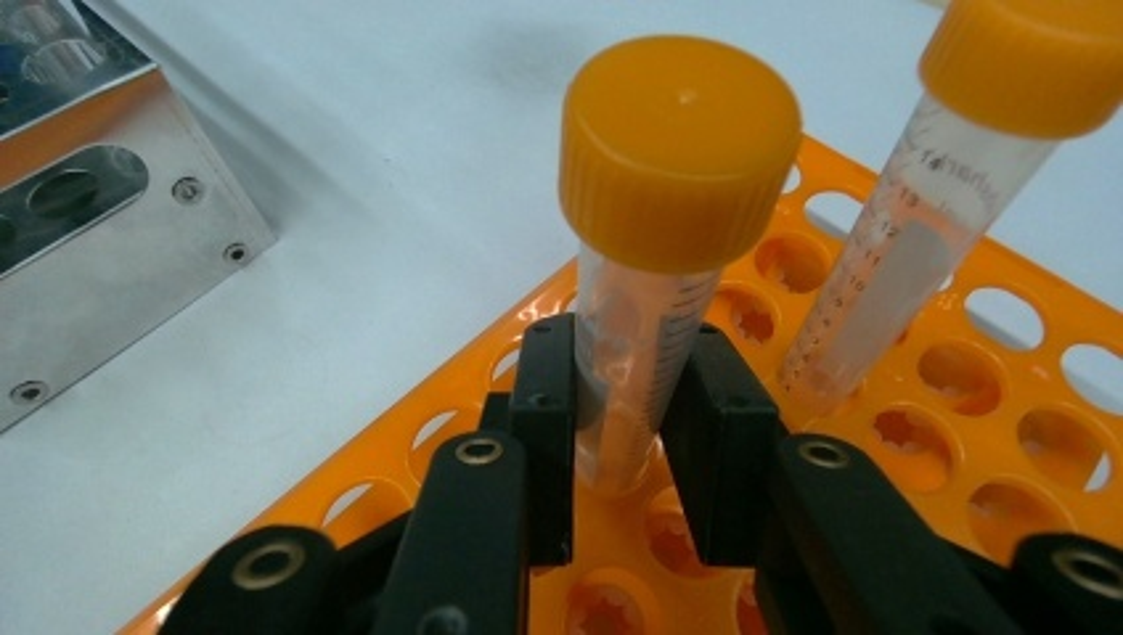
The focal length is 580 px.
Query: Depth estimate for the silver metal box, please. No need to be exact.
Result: 16 cm
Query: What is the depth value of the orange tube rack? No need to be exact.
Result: 12 cm
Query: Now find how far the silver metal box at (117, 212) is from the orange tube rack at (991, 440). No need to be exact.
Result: 23 cm
